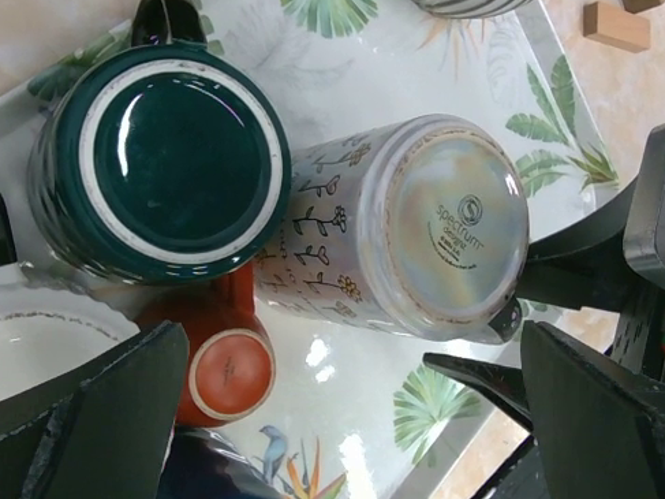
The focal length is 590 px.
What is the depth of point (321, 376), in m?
0.33
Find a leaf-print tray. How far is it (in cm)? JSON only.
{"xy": [359, 432], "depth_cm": 34.5}
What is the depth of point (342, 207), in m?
0.22
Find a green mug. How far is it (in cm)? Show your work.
Pixel: (159, 166)
Endpoints: (72, 88), (266, 239)
Span in pixels = sqrt((266 - 72)**2 + (239 - 88)**2) = 246 px
Real span ~ 7.9 cm
Depth = focal length * real span / span in pixels = 590 * 7.9 / 246 = 18.9 cm
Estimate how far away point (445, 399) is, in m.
0.38
